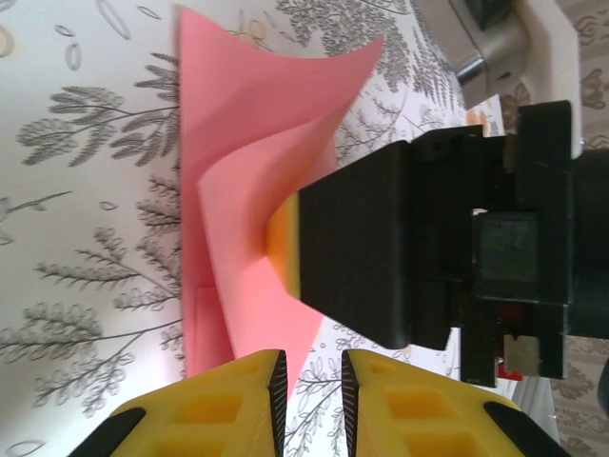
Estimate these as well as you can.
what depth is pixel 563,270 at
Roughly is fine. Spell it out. Eight centimetres
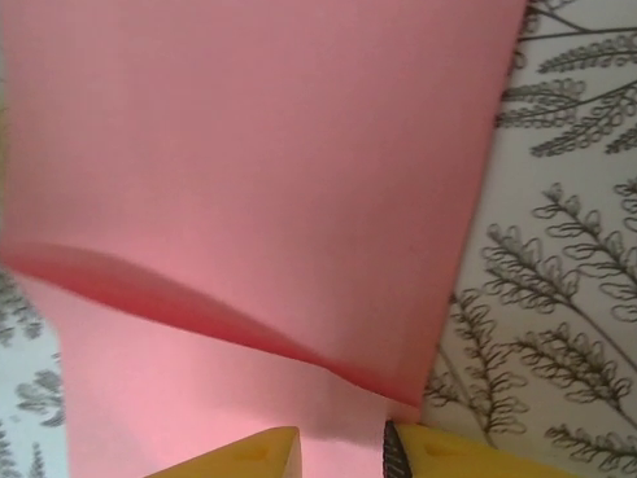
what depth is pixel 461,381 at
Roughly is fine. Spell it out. Eight centimetres
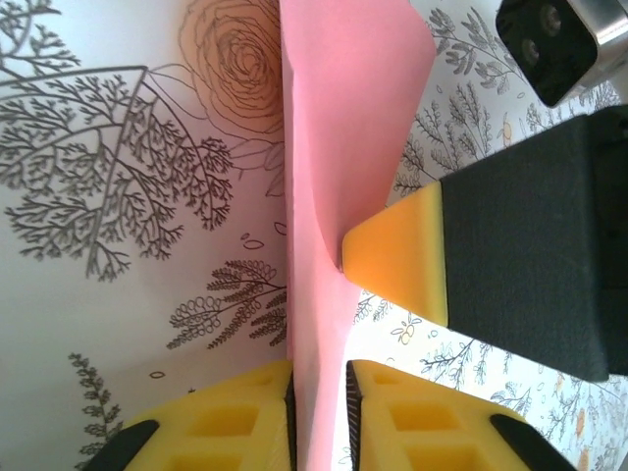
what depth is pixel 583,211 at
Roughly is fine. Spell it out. Eight centimetres
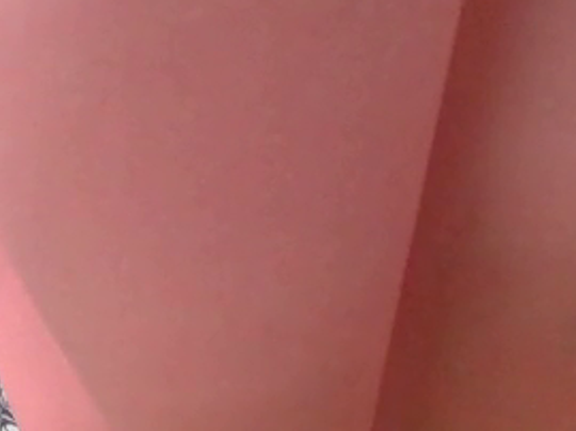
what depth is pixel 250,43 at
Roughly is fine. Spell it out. Seven centimetres
